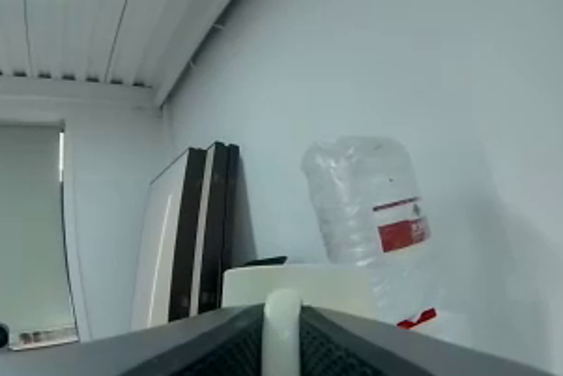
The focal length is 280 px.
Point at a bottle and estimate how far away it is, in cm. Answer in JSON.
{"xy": [369, 204], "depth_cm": 59.1}
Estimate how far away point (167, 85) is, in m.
2.539
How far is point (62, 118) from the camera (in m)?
2.181
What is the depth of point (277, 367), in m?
0.097
